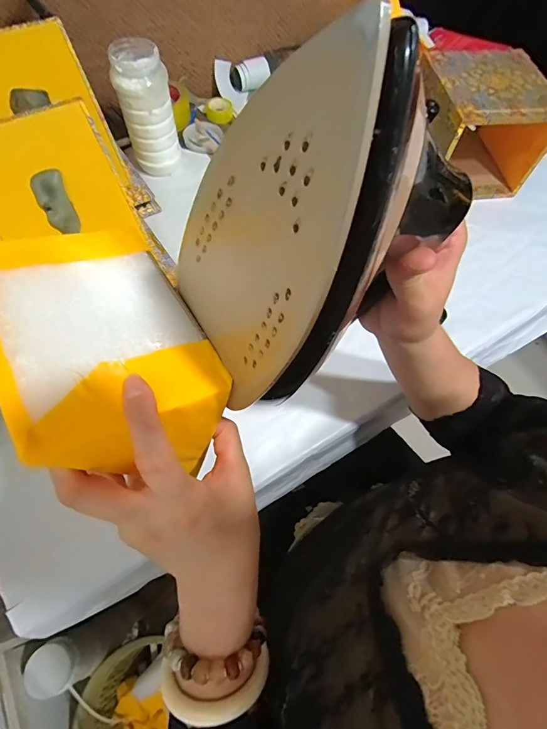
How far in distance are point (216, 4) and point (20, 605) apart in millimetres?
938

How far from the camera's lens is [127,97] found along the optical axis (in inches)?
20.95

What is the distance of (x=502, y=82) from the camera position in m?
0.57

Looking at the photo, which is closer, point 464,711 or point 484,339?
point 464,711

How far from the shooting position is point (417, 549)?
0.893 ft

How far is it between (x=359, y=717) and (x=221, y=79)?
0.95 m

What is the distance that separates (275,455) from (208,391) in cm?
26.1

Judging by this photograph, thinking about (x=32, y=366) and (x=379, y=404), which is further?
(x=379, y=404)

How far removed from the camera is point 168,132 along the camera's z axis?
0.59 metres

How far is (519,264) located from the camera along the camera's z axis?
59.9 cm

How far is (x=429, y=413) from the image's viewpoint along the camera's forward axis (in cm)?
38.7

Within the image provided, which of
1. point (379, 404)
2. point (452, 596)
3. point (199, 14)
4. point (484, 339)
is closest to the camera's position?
point (452, 596)

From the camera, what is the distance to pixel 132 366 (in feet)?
0.69

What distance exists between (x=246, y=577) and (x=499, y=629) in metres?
0.14

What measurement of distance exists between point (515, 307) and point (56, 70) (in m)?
0.72

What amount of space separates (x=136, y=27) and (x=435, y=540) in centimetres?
86.3

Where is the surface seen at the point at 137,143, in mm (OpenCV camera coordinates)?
(-220, -358, 603)

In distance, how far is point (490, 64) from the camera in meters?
0.59

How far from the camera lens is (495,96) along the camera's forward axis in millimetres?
559

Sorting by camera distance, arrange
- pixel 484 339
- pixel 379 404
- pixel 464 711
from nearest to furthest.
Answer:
pixel 464 711 → pixel 379 404 → pixel 484 339

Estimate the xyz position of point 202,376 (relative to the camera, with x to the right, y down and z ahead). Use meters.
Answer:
(-0.042, 0.007, 0.222)

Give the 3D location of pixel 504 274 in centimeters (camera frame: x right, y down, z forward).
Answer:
(36.2, -14.1, 58.5)

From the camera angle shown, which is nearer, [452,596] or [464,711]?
[464,711]
